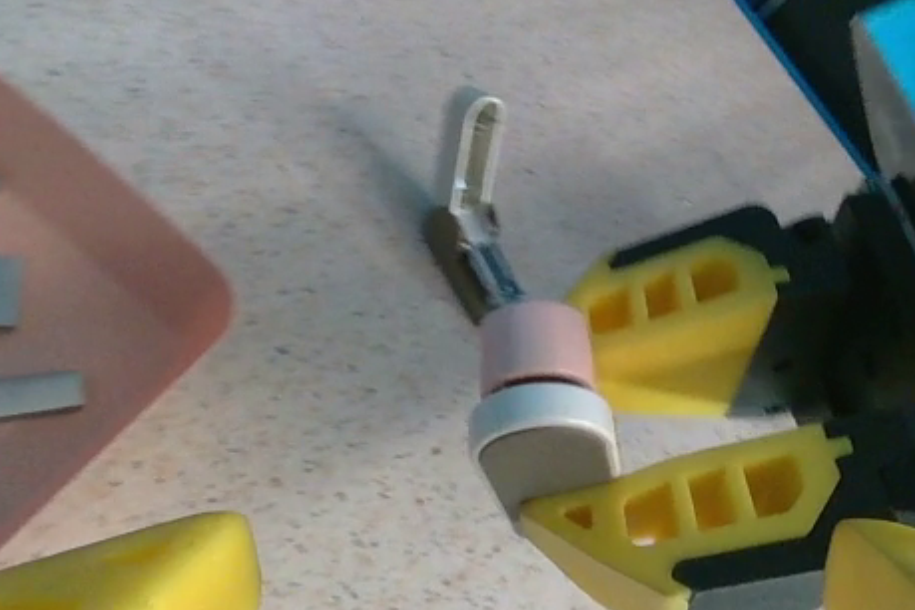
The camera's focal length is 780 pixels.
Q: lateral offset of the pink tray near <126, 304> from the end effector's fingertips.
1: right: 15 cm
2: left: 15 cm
2: left: 15 cm
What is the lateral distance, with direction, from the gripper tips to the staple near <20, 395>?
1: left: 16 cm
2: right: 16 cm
1: left: 16 cm
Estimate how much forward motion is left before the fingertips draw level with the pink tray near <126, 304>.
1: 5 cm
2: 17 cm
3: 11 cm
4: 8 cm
2: 17 cm
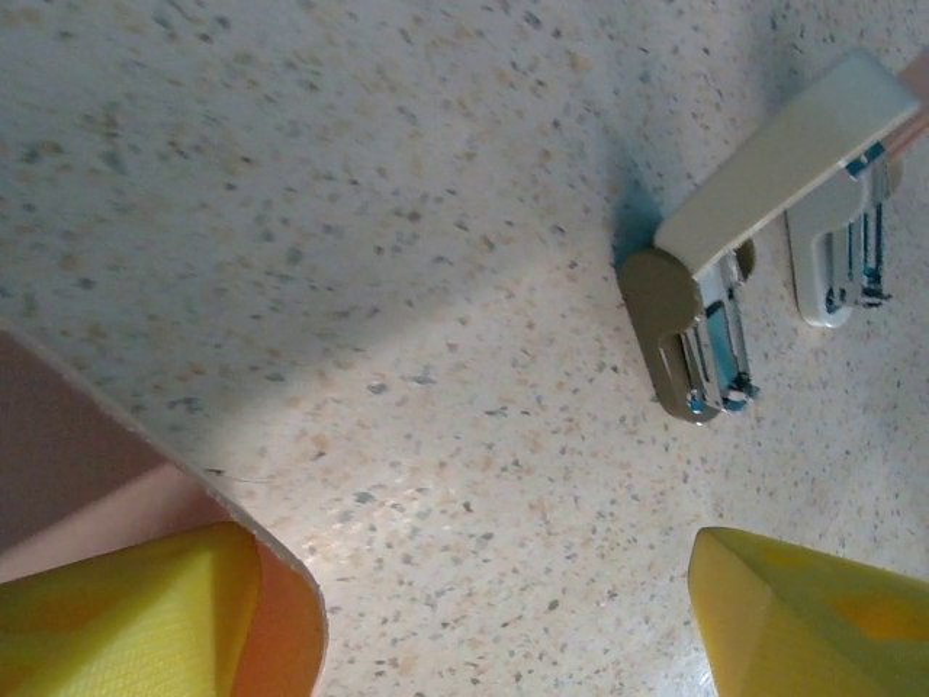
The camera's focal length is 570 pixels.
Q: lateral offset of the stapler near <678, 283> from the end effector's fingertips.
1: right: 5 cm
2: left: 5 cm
1: right: 5 cm
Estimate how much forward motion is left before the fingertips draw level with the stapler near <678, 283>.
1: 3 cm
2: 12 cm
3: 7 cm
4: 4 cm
3: 7 cm
